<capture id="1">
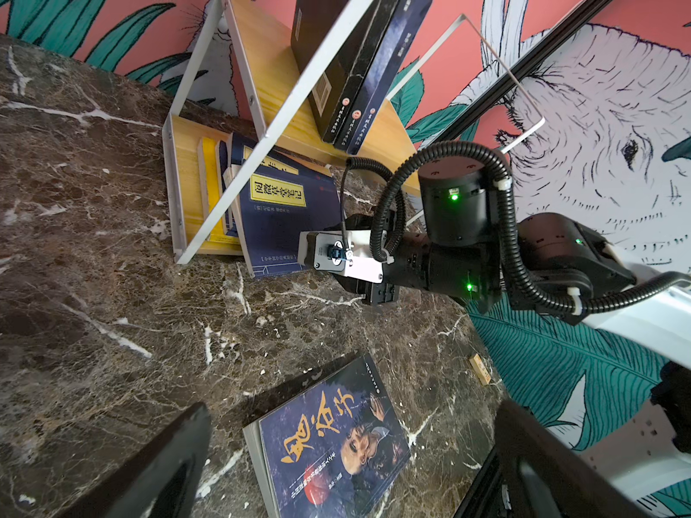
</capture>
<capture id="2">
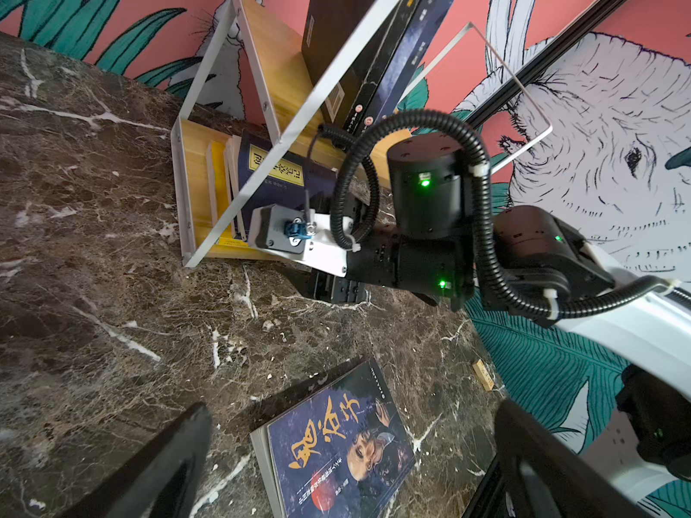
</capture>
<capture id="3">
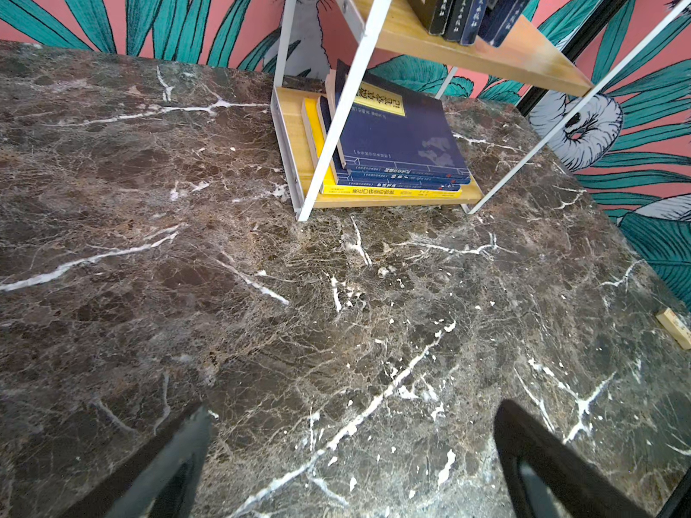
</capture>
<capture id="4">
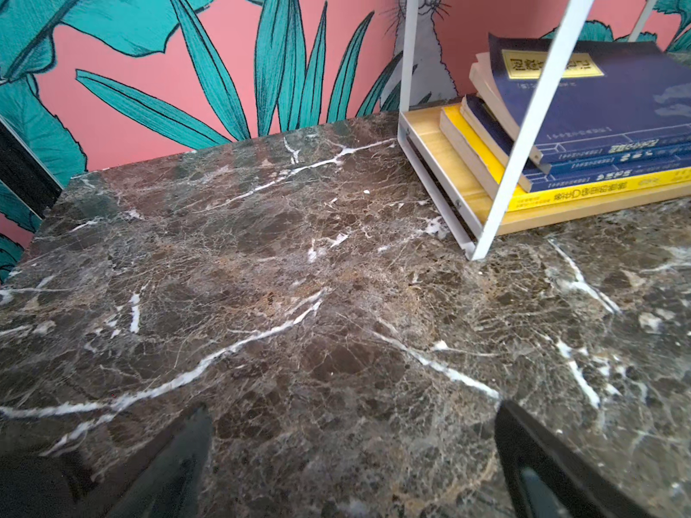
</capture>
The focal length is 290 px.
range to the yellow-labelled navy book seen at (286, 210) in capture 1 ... 15 inches.
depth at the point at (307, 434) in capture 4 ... 7 inches.
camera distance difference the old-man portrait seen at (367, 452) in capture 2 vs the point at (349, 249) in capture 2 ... 4 inches.
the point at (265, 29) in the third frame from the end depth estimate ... 12 inches.
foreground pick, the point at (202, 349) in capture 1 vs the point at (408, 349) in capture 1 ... The point at (202, 349) in capture 1.
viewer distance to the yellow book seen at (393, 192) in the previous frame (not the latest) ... 15 inches.
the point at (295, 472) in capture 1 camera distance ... 12 inches.
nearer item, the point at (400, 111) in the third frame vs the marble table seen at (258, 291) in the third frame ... The marble table seen at (258, 291) in the third frame.
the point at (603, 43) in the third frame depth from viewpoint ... 26 inches.
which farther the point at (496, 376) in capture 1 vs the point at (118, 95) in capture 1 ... The point at (496, 376) in capture 1.
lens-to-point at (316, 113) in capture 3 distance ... 15 inches.
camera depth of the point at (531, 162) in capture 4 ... 9 inches.
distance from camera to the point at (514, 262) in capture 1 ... 9 inches.
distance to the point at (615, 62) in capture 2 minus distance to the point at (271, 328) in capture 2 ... 10 inches.
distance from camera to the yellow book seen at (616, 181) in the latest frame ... 9 inches.
